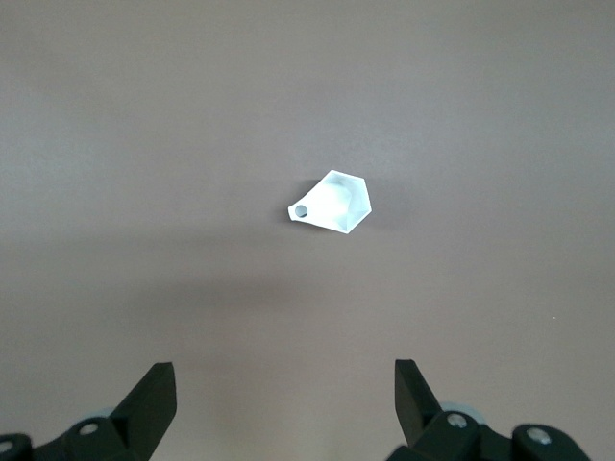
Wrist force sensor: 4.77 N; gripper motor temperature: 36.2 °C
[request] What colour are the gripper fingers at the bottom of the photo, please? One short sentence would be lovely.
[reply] The gripper fingers are black.
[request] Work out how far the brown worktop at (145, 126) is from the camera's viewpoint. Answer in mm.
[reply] 576mm
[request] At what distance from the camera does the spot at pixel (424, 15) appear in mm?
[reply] 557mm
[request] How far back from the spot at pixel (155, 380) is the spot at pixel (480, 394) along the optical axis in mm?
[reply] 495mm
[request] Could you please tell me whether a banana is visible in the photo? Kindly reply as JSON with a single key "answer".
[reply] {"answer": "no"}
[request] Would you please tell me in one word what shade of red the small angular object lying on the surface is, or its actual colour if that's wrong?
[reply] White
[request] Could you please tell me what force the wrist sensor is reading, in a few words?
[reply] It reads 4.77 N.
